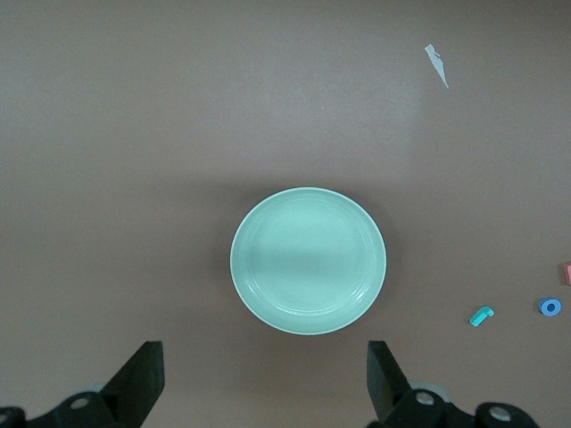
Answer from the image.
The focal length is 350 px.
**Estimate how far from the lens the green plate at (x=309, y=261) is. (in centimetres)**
46.0 cm

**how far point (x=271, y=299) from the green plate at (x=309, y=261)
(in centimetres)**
7.3 cm

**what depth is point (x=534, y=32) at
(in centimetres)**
39.4 cm

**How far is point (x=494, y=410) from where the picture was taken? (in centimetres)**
9.7 cm

